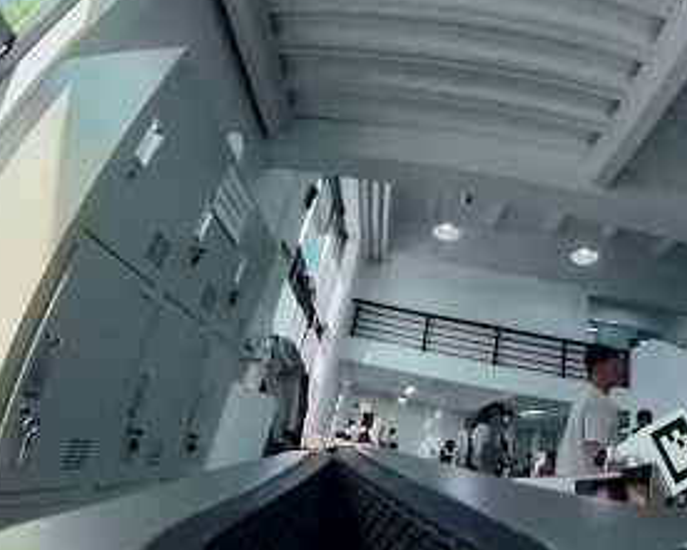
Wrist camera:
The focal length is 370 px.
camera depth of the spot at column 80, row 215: 0.539 metres
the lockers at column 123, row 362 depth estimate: 0.701 metres
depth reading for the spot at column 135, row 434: 0.770 metres
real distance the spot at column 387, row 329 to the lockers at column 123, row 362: 3.987 metres
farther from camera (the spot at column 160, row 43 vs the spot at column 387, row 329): The spot at column 387, row 329
